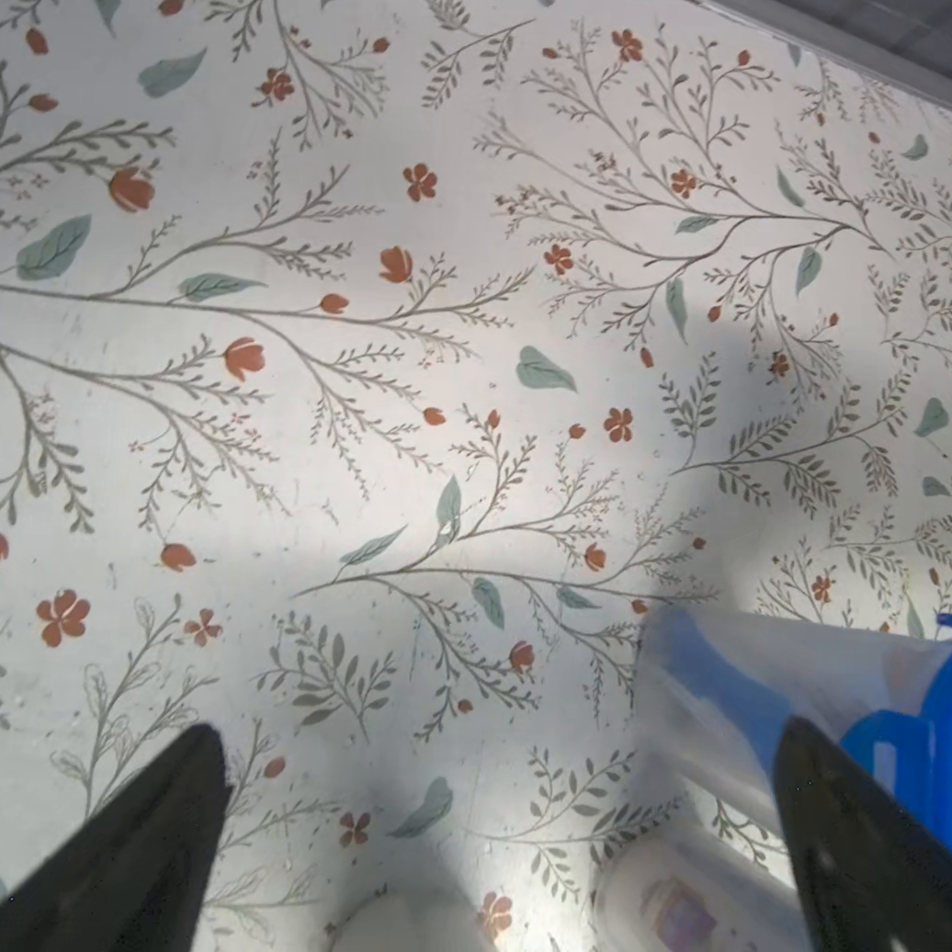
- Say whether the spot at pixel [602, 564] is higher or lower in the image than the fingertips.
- The spot at pixel [602, 564] is higher in the image.
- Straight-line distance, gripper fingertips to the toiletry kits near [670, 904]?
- The fingertips are 19.3cm from the toiletry kits near [670, 904].
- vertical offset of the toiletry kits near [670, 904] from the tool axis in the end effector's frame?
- For the arm to point straight at the toiletry kits near [670, 904], its up/down shift in the gripper frame is 17.0cm down.
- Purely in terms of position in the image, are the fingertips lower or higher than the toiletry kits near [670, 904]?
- In the image, the fingertips appear higher than the toiletry kits near [670, 904].
